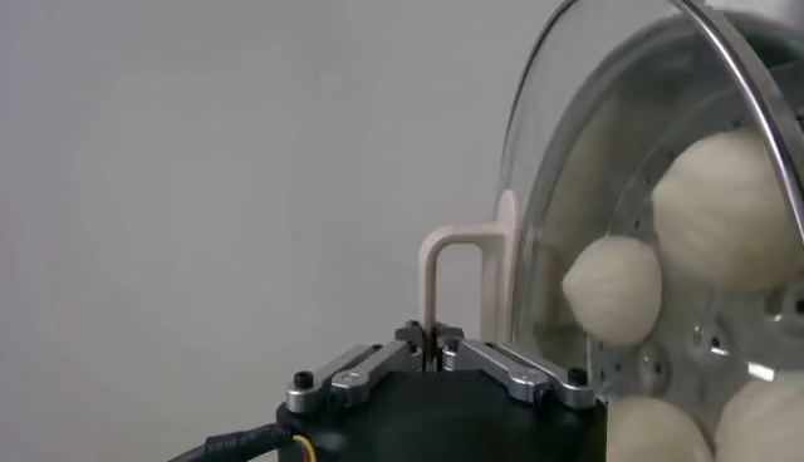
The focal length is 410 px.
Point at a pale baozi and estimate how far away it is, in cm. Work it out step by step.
Pixel: (612, 279)
Edge pixels: (612, 236), (612, 344)
Size in pixels = 344 − 236 = 108 px
Physical size ≈ 7.5 cm
Distance from the camera = focal length × physical size ÷ size in pixels = 410 × 7.5 ÷ 108 = 28.5 cm
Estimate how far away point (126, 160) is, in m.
0.54
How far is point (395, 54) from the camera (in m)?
0.51
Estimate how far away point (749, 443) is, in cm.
14.9
